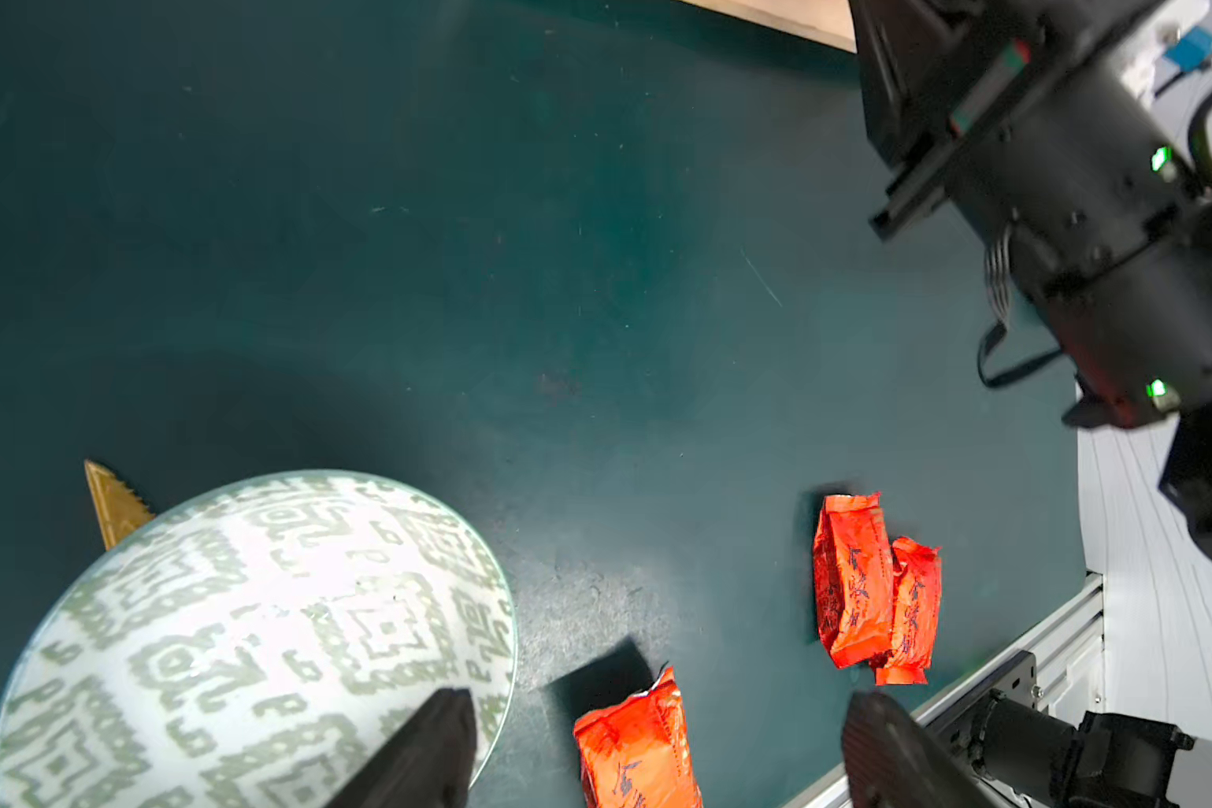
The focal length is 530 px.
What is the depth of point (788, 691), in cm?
33.3
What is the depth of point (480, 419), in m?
0.225
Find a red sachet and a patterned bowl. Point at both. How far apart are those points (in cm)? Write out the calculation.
Red sachet: at (641, 787), depth ≈ 24.0 cm
Patterned bowl: at (247, 643), depth ≈ 17.2 cm
Gap across the image ≈ 15.3 cm
Depth gap = 24.0 − 17.2 = 6.8 cm
Distance = √(gap across the image² + depth gap²) = √(15.3² + 6.8²) = 16.7 cm
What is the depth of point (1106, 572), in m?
0.620
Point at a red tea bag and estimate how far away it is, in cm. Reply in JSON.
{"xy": [919, 568], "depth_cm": 37.0}
